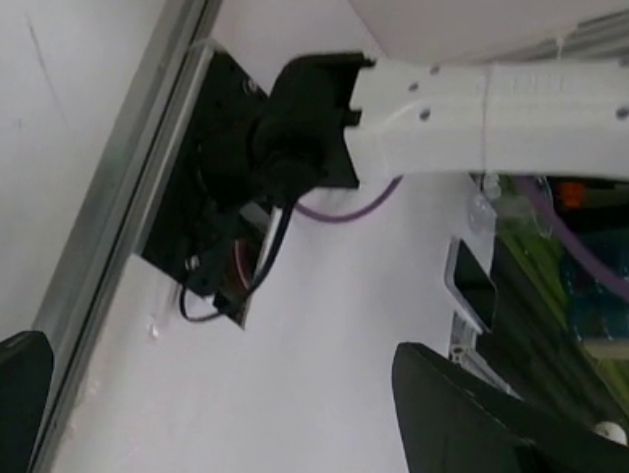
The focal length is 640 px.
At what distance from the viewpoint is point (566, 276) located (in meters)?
3.98

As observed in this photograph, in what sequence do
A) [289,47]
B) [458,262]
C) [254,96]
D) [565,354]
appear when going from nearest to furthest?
[254,96] < [289,47] < [458,262] < [565,354]

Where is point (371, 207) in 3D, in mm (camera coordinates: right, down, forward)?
(60, -31, 701)

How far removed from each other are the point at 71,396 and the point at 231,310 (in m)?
0.16

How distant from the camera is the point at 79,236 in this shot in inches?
15.91

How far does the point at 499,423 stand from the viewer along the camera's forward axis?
0.303 ft

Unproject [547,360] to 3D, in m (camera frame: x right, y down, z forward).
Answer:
(1.268, 0.685, 3.580)

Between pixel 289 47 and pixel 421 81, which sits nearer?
pixel 421 81

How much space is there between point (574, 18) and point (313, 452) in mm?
500

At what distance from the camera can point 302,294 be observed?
0.59 metres

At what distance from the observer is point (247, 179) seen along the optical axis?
1.496 feet

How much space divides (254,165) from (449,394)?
1.137ft

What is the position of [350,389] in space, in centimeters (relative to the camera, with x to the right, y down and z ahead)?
(3.6, 15.4, 63.6)

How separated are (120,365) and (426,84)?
26.1cm

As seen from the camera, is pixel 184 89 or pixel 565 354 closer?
pixel 184 89

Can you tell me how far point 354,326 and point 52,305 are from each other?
34.5cm

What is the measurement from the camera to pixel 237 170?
45.9cm

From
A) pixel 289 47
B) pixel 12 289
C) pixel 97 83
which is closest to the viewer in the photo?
pixel 12 289

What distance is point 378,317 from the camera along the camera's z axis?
0.70 m

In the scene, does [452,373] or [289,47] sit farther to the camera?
[289,47]

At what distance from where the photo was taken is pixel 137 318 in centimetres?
42.5

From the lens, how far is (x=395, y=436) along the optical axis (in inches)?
27.44

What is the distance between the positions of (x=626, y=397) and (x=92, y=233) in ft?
16.07
